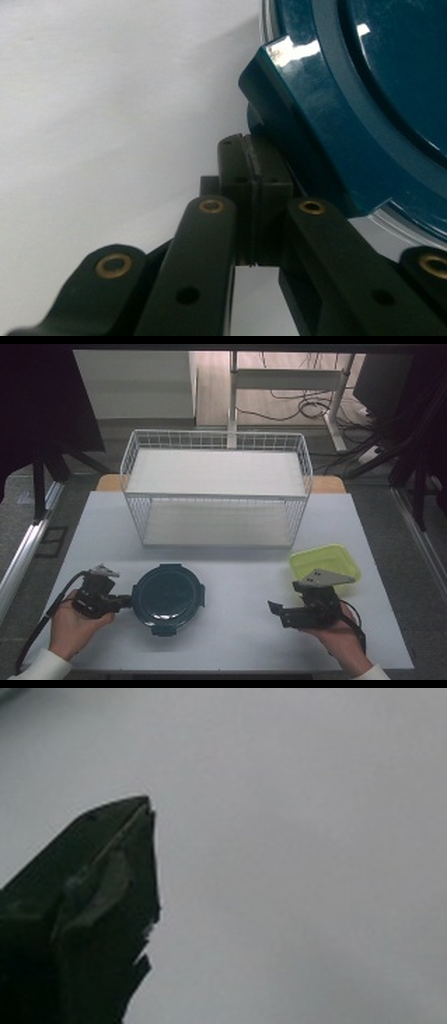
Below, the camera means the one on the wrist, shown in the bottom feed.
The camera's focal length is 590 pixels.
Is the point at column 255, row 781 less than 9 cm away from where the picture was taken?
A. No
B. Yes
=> A
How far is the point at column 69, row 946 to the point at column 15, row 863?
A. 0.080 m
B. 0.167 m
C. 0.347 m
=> B
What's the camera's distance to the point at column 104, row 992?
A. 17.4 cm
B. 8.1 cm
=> B
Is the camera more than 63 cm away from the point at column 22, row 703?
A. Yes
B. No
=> B
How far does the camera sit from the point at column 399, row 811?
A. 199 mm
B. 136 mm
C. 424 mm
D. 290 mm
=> A
